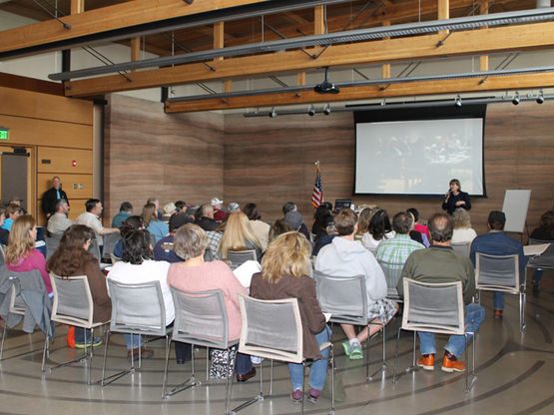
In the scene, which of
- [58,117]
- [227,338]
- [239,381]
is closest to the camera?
[227,338]

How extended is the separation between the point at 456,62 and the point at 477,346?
31.6 ft

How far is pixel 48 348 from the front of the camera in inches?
189

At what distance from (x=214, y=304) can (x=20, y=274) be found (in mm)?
2007

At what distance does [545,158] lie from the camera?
12.5 metres

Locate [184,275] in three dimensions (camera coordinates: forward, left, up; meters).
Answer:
(3.70, 0.67, -0.49)

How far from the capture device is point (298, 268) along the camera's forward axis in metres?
3.39

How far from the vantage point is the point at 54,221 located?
7.29 m

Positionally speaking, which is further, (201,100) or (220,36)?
(201,100)

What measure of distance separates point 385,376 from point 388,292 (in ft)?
2.77

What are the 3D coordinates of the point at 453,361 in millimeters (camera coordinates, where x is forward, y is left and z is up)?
(4410, -1490, -1302)

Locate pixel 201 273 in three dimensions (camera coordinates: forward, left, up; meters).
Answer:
(3.64, 0.54, -0.47)

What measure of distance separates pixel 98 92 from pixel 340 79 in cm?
651

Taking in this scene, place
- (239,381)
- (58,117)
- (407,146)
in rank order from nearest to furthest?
(239,381) → (58,117) → (407,146)

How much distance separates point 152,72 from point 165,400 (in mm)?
8330

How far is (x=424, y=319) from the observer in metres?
4.02

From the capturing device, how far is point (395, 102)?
13456 millimetres

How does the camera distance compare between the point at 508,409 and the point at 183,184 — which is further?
the point at 183,184

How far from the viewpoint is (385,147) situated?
45.5ft

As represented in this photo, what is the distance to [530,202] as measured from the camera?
12.7 metres

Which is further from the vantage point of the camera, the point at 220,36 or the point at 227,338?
the point at 220,36

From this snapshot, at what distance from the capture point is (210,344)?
3.53m

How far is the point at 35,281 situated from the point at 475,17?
565cm
